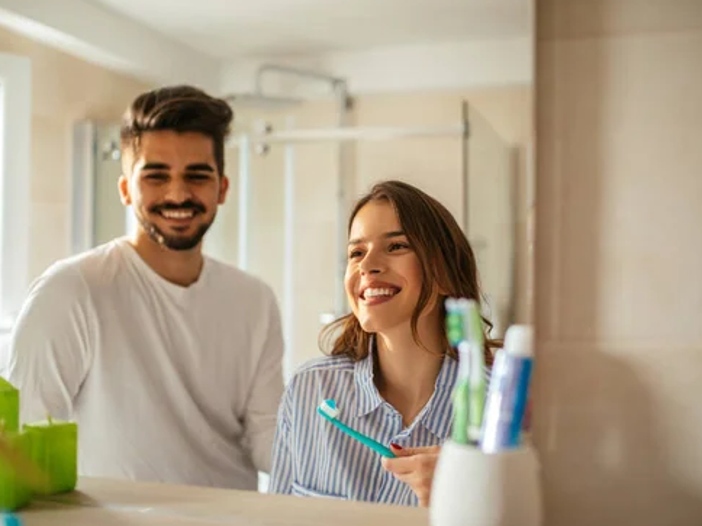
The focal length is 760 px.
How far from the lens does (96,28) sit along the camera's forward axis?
0.89m

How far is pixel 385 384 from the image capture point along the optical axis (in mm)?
808

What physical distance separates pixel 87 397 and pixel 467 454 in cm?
48

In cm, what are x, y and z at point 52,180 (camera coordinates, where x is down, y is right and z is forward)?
(-10, -36, 93)

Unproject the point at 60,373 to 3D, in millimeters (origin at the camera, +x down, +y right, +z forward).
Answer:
(130, -343, 899)

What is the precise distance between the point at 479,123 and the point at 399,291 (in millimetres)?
192

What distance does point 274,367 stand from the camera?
856 mm

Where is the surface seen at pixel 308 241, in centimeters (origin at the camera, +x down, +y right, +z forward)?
(-2, -5, 85)

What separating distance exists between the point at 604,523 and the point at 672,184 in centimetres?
30

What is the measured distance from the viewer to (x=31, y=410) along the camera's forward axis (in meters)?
0.89

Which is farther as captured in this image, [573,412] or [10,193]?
[10,193]

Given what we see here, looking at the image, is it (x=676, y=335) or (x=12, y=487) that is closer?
(x=676, y=335)

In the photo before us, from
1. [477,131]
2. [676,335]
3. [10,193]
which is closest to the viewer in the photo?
[676,335]

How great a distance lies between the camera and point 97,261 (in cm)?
89

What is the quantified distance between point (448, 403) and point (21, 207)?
0.57 m

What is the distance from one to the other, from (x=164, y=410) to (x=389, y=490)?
0.93 ft

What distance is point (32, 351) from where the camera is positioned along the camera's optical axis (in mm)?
906

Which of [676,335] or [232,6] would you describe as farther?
[232,6]

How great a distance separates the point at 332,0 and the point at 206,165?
237mm

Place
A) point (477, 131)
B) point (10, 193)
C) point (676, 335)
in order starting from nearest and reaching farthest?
point (676, 335)
point (477, 131)
point (10, 193)

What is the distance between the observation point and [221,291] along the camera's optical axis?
89 centimetres

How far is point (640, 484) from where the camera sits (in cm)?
65

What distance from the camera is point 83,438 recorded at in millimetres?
898
